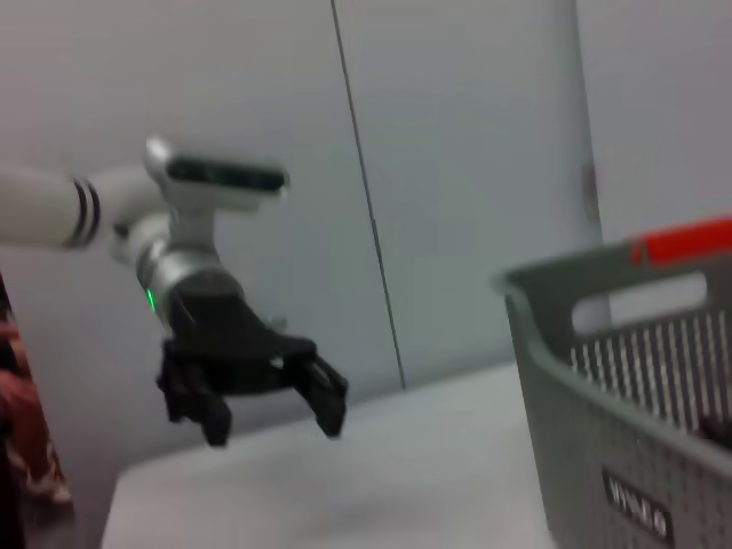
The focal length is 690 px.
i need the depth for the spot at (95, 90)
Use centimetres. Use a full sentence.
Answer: In this image, the depth of the spot at (95, 90) is roughly 71.4 cm.
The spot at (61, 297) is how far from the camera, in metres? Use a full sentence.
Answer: The spot at (61, 297) sits 0.746 m from the camera.
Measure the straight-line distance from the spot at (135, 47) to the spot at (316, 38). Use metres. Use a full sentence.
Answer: The segment joining the spot at (135, 47) and the spot at (316, 38) has a length of 0.184 m.
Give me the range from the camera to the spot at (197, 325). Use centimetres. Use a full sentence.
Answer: From the lens, the spot at (197, 325) is about 49.2 cm away.
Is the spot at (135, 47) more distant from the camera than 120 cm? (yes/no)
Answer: No.
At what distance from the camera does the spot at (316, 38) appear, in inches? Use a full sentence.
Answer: The z-distance from the camera to the spot at (316, 38) is 29.0 in.
